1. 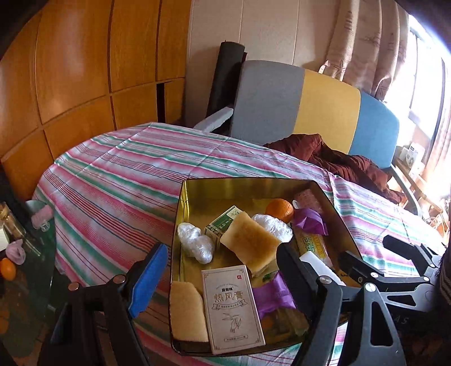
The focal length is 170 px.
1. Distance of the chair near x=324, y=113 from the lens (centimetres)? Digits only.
77.7
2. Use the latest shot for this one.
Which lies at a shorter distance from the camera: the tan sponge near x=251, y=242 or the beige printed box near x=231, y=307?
beige printed box
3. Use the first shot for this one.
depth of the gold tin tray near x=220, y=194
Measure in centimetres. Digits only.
34.0
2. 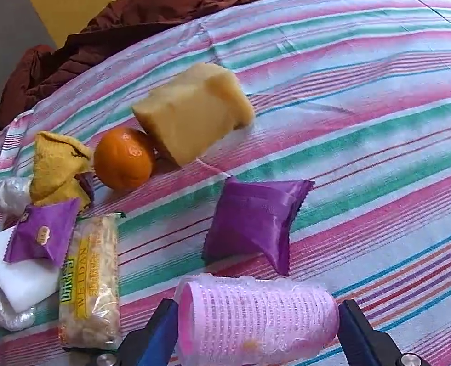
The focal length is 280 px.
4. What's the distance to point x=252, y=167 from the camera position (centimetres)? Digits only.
20.4
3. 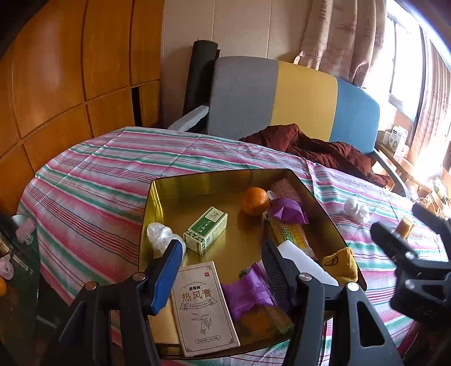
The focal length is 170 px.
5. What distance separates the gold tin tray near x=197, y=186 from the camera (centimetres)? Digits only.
32.3
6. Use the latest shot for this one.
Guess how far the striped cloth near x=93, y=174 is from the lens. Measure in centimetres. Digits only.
37.9
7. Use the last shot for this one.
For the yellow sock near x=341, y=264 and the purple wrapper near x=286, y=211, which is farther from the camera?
purple wrapper
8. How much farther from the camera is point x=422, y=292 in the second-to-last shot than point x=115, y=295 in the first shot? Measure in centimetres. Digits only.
6.5
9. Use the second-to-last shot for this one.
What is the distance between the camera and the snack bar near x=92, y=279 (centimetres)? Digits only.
16.6
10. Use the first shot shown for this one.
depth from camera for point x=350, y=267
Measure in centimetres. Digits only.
10.7
